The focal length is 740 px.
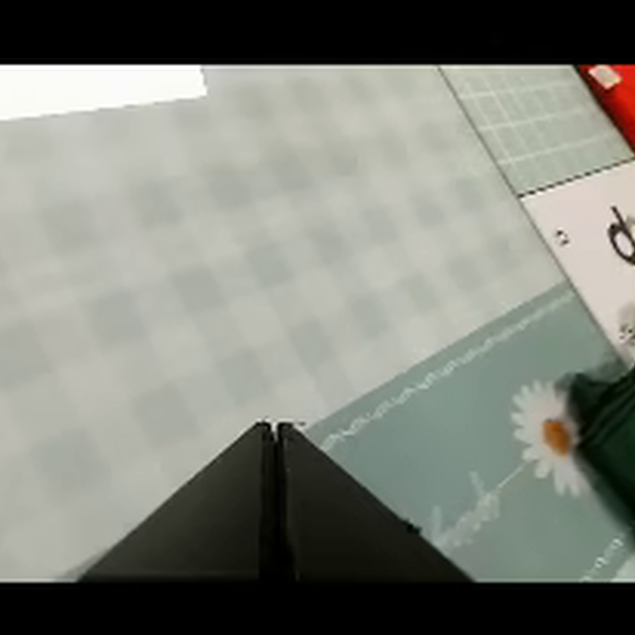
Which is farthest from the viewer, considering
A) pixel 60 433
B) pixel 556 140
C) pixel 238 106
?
pixel 556 140

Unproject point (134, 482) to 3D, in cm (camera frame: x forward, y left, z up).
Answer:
(48.6, 12.2, -11.0)

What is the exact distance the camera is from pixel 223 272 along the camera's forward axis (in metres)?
0.595

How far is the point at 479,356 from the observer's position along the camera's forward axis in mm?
714

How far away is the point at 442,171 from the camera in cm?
80.7

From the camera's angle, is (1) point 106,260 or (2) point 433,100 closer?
(1) point 106,260

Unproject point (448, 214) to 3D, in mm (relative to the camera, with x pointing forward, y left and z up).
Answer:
(781, -136, 108)

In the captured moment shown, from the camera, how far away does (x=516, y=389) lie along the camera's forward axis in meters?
0.721

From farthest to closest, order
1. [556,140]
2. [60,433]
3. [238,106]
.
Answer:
[556,140] → [238,106] → [60,433]

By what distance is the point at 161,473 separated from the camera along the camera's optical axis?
49.8 cm

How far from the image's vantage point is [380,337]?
0.656 meters

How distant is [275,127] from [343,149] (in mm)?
76

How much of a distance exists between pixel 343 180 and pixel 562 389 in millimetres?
305

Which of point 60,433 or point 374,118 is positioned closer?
point 60,433

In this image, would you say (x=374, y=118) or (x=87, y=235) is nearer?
(x=87, y=235)

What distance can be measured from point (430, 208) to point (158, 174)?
0.977 feet

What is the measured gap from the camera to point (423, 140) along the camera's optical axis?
31.91 inches

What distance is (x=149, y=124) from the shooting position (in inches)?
24.18

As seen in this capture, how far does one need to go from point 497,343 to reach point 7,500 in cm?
47.7

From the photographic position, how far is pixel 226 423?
0.540m

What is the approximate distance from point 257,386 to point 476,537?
0.739 ft

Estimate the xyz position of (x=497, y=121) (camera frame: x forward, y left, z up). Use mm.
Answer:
(895, -214, 233)

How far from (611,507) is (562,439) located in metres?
0.079
